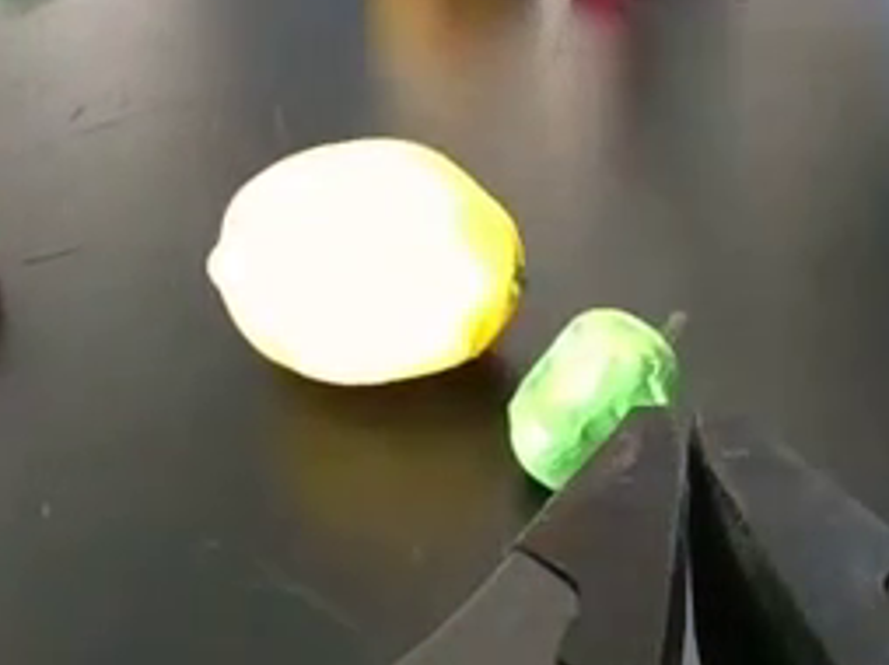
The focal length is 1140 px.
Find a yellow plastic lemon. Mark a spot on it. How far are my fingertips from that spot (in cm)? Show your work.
Where the fingertips would meet: at (693, 468), depth ~ 11.0 cm
Yellow plastic lemon: at (365, 260), depth ~ 23.7 cm
Ahead = object depth - fingertip depth = 23.7 - 11.0 = 12.7 cm
Right of the fingertips ~ -5.7 cm
Down from the fingertips ~ -2.1 cm
Straight-line distance = sqrt(ahead**2 + right**2 + down**2) = sqrt(12.7**2 + (-5.7)**2 + (-2.1)**2) = 14.1 cm
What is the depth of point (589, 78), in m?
0.366
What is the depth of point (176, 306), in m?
0.285
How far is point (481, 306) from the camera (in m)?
0.244
